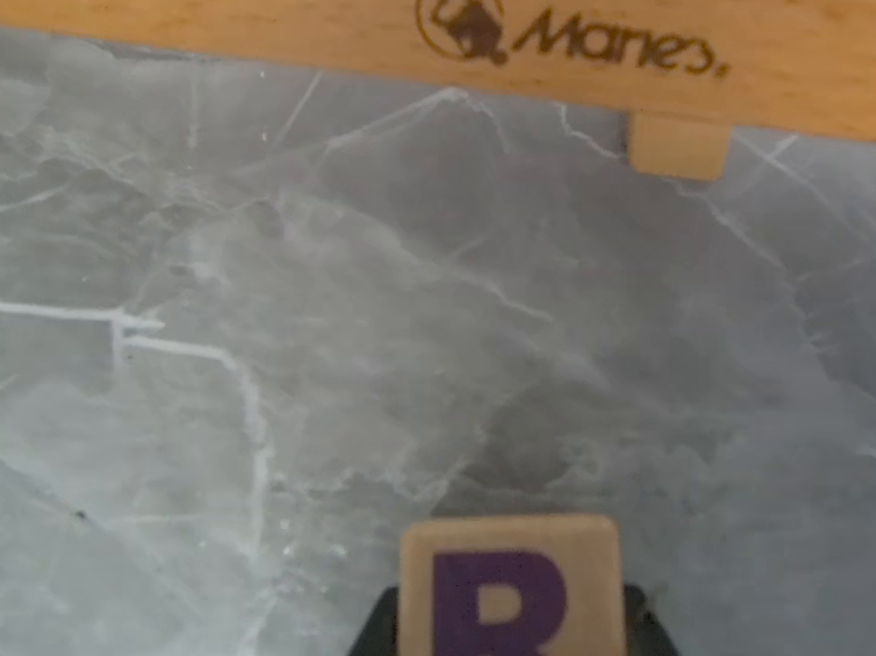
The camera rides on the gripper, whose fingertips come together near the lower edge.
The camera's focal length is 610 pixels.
Input: fingers to the wooden stand at pixel (716, 22) how far
(in cm) Roughly is fine. Use a full sentence.
Output: The wooden stand at pixel (716, 22) lies roughly 9 cm from the fingertips.
